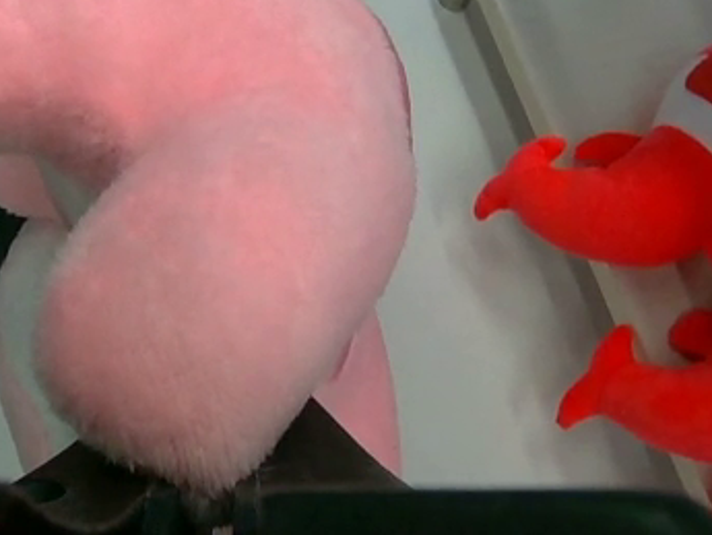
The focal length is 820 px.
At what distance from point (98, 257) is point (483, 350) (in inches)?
16.93

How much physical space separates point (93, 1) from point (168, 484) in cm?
6.6

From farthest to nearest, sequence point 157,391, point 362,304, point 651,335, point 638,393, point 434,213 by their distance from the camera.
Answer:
1. point 434,213
2. point 651,335
3. point 638,393
4. point 362,304
5. point 157,391

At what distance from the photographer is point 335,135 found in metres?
0.104

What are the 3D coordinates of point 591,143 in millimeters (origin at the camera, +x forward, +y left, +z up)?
(467, -129, 69)

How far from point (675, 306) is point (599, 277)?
0.140 feet

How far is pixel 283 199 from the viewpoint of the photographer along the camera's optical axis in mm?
93

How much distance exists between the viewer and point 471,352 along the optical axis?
0.498 metres

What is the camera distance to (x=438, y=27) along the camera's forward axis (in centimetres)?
56.2

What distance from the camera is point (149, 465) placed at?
80mm

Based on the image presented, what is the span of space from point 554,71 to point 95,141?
42.8cm

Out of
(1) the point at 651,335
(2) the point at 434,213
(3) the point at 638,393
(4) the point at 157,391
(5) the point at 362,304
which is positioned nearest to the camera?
(4) the point at 157,391

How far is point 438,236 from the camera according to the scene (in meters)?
0.514

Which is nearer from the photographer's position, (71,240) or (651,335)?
(71,240)

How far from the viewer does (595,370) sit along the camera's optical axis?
0.453m

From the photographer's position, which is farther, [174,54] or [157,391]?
[174,54]

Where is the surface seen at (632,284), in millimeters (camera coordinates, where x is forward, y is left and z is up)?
(468, -151, -9)

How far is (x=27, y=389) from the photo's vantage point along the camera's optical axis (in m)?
0.173

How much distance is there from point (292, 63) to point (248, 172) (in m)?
0.022

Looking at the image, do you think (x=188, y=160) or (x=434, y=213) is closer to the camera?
(x=188, y=160)

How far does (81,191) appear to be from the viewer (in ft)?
0.399

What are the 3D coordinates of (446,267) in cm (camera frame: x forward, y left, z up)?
(50.9, -5.4, 0.0)

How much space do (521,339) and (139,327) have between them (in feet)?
1.465
